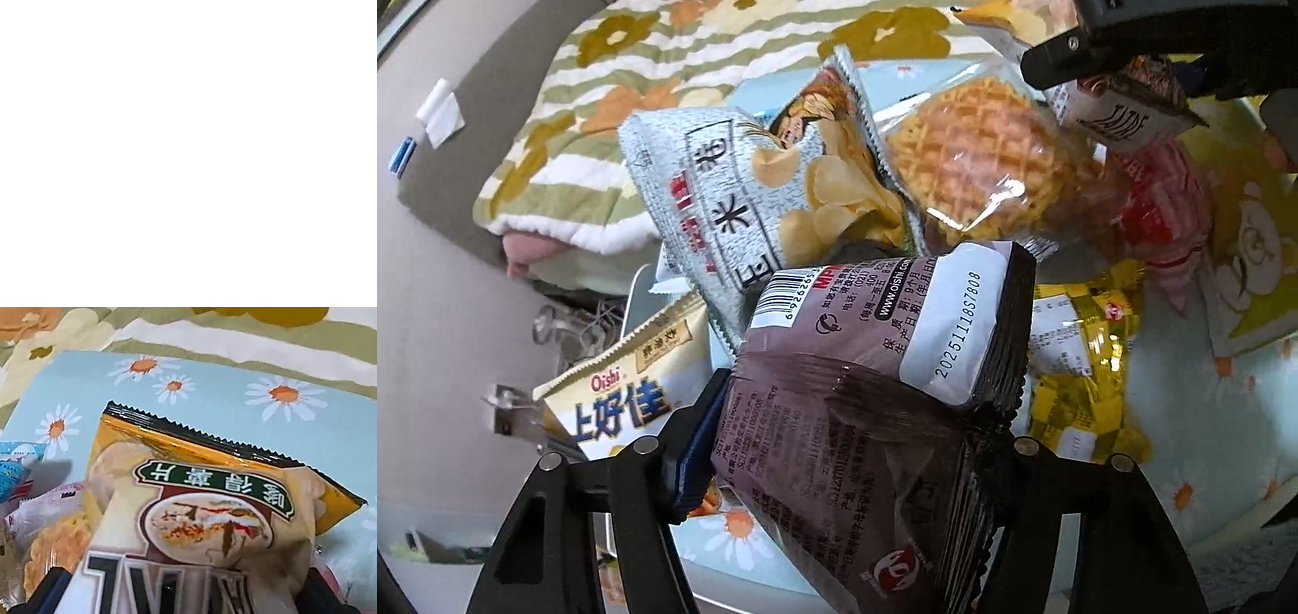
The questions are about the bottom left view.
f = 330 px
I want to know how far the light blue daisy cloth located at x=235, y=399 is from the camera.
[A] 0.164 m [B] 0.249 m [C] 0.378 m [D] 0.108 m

B

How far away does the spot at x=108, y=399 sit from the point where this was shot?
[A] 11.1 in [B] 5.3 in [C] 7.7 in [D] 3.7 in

A

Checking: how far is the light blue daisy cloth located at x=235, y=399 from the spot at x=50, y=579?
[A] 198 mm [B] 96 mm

A

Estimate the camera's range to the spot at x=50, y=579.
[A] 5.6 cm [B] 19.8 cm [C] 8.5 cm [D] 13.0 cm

C

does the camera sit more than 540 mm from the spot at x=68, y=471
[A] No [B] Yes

A

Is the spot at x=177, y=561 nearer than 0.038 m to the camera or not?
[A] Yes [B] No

B

